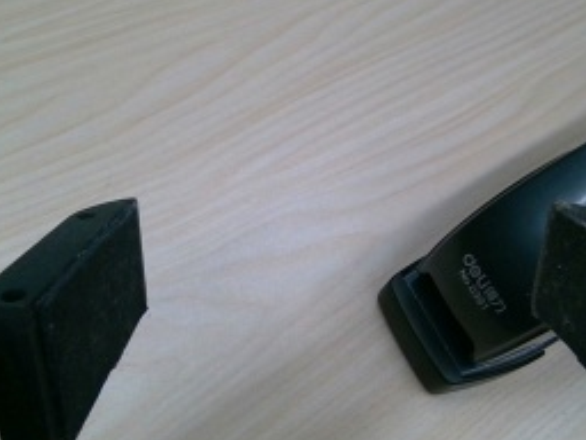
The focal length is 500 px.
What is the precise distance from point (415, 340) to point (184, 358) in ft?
0.280

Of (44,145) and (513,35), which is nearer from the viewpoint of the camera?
(44,145)

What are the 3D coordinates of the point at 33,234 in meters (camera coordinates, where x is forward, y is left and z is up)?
(0.202, 0.104, -0.006)

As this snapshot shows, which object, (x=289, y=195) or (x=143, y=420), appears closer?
(x=143, y=420)

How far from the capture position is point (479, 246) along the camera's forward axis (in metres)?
0.162

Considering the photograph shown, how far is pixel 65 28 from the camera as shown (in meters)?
0.261

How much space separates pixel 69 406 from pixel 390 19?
27.2 cm

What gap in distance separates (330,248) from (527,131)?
0.127 meters

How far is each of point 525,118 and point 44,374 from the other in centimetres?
25.6

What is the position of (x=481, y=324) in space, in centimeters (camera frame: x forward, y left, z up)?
(16.3, -6.3, -3.5)

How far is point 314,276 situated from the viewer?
203 mm

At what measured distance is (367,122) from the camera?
0.246 meters

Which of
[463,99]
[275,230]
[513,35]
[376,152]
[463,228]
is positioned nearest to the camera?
[463,228]

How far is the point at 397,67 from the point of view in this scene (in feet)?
0.878

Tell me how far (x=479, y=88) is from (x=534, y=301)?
0.193m

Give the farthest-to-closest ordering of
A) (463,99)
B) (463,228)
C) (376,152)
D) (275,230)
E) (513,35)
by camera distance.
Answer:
(513,35), (463,99), (376,152), (275,230), (463,228)

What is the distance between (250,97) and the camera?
0.814 feet

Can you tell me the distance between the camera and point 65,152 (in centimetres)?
22.3

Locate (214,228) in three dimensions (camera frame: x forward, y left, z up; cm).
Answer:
(21.0, 3.3, -0.3)

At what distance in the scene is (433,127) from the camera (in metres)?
0.249

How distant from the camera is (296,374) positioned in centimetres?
18.3

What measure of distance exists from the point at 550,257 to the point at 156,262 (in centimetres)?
14.8
